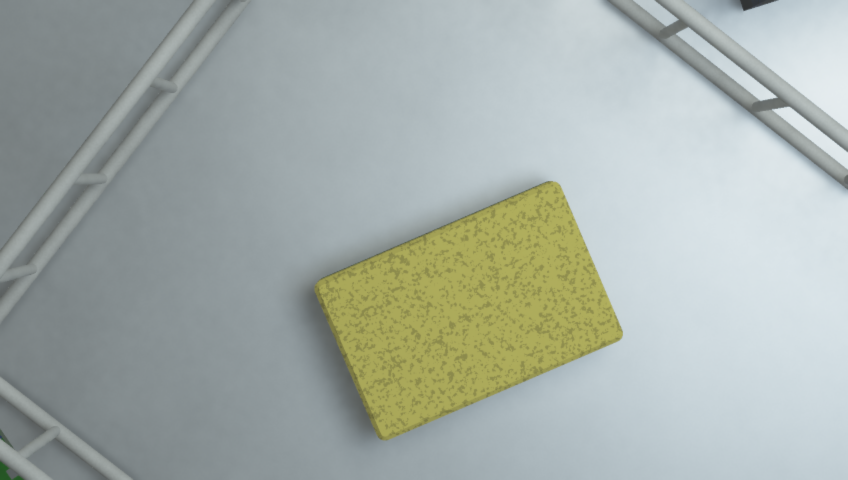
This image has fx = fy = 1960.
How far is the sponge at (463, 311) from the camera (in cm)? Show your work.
Physical size ≈ 11.1 cm
Opposite edges: (346, 362), (590, 257)
Size in the image = √((590 − 346)² + (362 − 257)²) = 266 px
Depth = focal length × physical size / size in the image = 1960 × 11.1 / 266 = 81.8 cm
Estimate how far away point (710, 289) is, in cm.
84.3
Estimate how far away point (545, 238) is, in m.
0.82
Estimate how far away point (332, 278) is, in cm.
81.9
